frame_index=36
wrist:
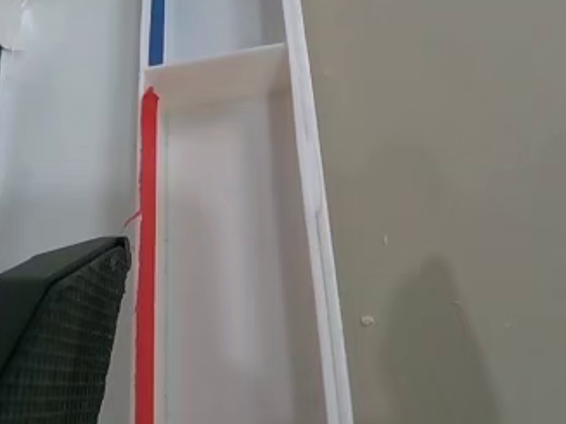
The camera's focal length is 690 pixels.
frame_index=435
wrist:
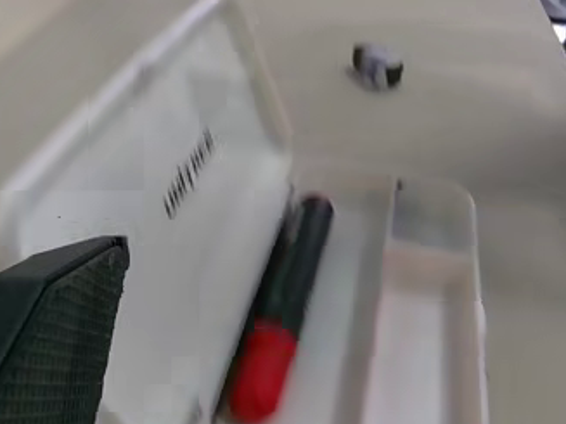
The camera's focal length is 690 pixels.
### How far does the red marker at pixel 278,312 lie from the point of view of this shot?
23.6 centimetres

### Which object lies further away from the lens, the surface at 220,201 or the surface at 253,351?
The surface at 220,201

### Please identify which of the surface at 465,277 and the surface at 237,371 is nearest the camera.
The surface at 237,371

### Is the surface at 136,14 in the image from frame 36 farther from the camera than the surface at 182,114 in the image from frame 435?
No

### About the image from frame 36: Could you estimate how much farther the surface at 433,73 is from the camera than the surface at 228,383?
2.4 centimetres

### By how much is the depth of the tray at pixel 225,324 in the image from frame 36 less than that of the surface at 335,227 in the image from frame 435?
15.2 centimetres

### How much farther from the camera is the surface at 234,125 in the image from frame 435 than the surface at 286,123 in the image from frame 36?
11.4 centimetres

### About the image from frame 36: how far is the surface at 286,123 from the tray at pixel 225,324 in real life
5.1 centimetres

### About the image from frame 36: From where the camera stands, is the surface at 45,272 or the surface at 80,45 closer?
The surface at 45,272

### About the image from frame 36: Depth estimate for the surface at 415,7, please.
17.4 centimetres

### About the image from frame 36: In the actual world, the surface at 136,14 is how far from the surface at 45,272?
13.4 centimetres

